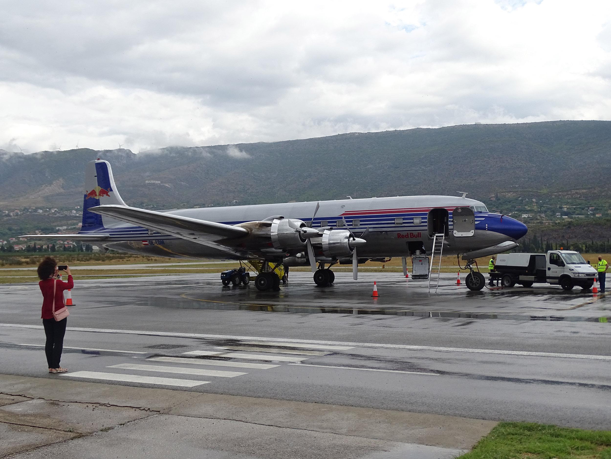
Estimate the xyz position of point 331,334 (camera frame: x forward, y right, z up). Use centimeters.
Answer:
(1320, 60, -242)

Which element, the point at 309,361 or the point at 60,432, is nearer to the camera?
the point at 60,432

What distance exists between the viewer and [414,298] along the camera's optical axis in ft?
70.6

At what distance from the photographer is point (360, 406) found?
712 centimetres

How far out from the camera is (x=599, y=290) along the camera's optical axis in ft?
80.7

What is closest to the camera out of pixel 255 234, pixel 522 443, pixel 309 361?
pixel 522 443

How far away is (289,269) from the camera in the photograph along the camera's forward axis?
5841cm

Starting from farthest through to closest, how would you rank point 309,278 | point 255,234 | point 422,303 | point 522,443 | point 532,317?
point 309,278
point 255,234
point 422,303
point 532,317
point 522,443

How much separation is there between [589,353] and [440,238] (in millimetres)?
13909

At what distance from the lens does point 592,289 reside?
2378cm

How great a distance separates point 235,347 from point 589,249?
64.7m

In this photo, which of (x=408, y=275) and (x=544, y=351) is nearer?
(x=544, y=351)

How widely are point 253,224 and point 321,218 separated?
362 centimetres

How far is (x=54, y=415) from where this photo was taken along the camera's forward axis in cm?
696

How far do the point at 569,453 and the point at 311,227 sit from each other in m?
21.5

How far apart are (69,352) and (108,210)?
12041mm

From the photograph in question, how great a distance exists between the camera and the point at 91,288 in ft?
99.6

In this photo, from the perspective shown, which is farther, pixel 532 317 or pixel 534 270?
pixel 534 270

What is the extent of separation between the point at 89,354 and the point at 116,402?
4.05 metres

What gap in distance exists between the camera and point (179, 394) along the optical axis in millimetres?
7812

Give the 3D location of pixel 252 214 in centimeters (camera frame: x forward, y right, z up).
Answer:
(2822, -265, 76)

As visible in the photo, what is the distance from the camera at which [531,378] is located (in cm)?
841

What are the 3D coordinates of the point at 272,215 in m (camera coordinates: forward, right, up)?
(27.58, -1.62, 0.66)
